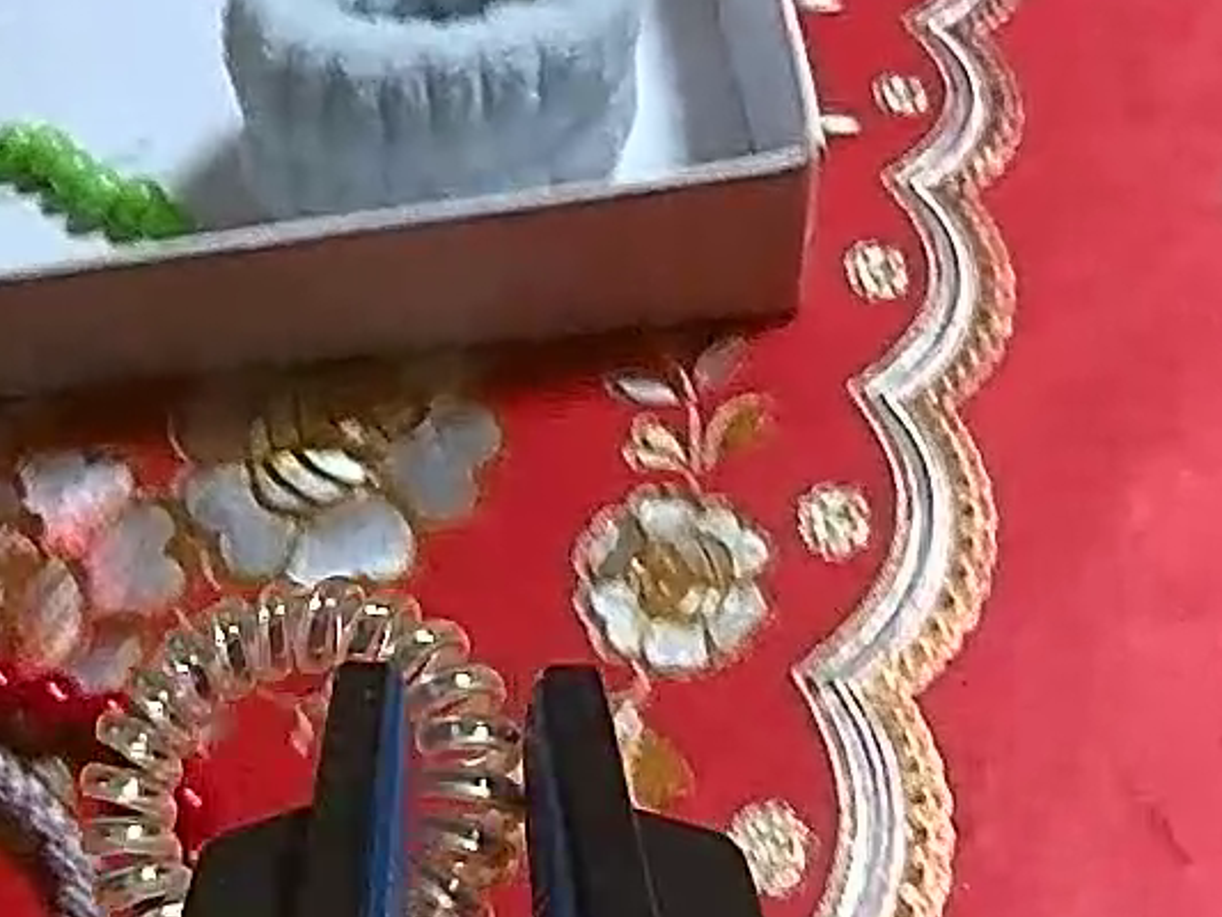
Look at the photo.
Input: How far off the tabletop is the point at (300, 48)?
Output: 49 millimetres
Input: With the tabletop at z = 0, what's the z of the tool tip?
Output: 55 millimetres
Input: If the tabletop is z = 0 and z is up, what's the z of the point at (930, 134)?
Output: 0 millimetres
